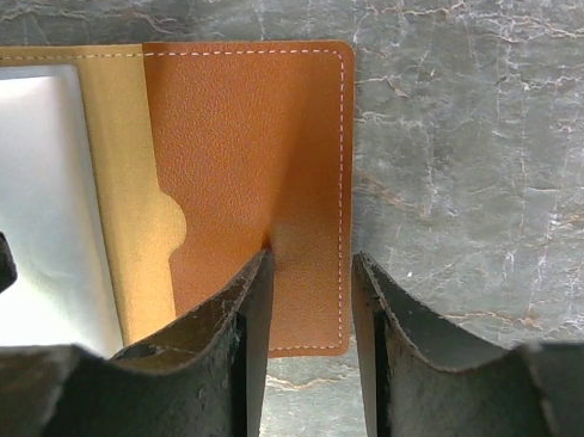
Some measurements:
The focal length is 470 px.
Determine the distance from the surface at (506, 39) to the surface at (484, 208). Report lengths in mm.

54 millimetres.

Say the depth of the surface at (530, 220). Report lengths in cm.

15.7 centimetres.

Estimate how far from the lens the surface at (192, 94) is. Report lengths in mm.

137 millimetres.

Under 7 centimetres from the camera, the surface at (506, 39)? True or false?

False.

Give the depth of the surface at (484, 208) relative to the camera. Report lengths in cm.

15.5 centimetres.

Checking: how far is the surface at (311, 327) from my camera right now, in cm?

16.5 centimetres.

